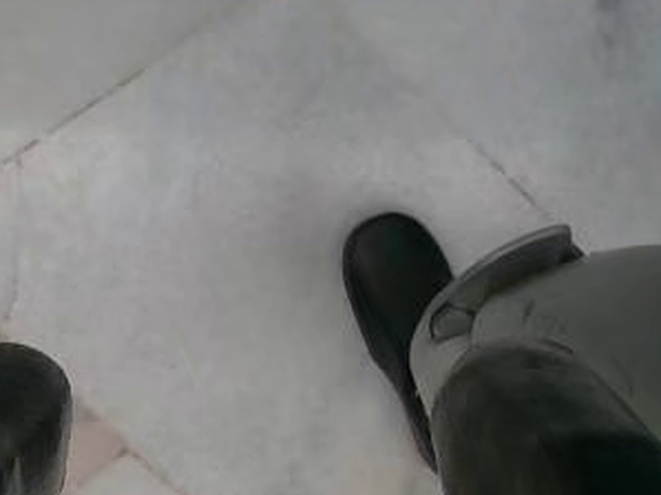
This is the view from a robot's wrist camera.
depth to point <365, 146>: 61 cm.
point <372, 58> z distance from camera: 61 cm.
point <385, 352> depth value: 59 cm.
sensor-to-point <323, 292> distance: 62 cm.
point <372, 58>–point <385, 352> distance: 19 cm.
point <489, 62> distance to camera: 62 cm.
